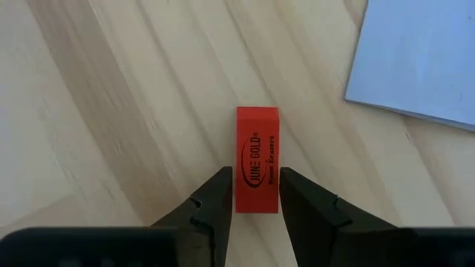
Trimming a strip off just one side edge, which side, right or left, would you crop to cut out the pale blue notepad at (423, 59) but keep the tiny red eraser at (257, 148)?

right

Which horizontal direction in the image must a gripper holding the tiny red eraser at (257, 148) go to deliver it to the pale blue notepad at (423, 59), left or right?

right

